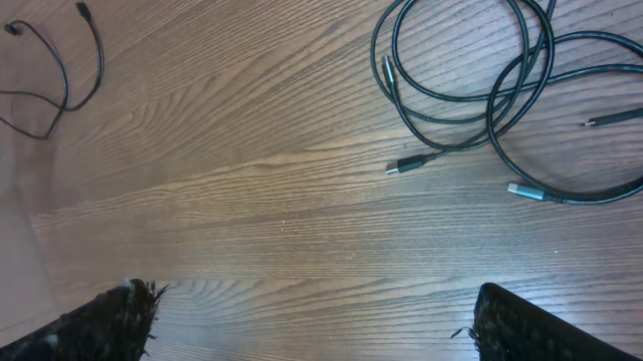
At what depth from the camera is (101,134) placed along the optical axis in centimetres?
55.7

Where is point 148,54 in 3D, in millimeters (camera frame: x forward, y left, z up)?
(468, 246, 180)

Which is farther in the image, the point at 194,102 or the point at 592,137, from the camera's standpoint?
the point at 194,102

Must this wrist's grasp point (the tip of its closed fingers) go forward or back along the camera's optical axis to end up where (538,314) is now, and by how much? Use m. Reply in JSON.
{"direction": "back", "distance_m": 0.022}

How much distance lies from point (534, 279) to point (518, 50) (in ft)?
0.676

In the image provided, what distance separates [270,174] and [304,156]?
5.6 centimetres

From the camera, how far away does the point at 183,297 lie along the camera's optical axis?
1.781 feet

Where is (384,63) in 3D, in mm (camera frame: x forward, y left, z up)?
(318, -64, 113)

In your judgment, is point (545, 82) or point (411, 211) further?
point (411, 211)

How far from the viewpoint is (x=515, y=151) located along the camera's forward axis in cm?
28.7

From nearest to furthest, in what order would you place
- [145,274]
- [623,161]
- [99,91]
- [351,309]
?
[623,161] → [351,309] → [99,91] → [145,274]

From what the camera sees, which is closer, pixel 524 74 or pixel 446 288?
pixel 524 74

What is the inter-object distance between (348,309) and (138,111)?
425mm

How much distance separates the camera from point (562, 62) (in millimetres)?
260

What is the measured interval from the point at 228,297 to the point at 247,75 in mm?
325

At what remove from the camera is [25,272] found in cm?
73.8

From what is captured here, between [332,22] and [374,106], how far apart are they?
99mm

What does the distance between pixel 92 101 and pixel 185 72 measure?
0.231 meters

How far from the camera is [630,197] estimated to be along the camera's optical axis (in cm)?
25.7

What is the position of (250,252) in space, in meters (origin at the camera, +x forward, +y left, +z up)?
(0.454, 0.094, -0.102)

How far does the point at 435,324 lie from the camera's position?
0.352 m

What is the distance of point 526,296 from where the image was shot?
12.03 inches

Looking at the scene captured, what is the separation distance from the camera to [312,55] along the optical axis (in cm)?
35.4

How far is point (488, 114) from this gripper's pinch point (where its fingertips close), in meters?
0.250

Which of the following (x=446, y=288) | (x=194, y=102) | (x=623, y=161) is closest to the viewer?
(x=623, y=161)

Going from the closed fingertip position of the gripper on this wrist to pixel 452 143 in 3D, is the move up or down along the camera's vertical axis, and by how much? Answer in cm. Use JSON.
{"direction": "up", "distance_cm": 6.8}

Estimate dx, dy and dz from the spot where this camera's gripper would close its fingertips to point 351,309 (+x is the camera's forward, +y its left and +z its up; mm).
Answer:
(303, -40, -125)
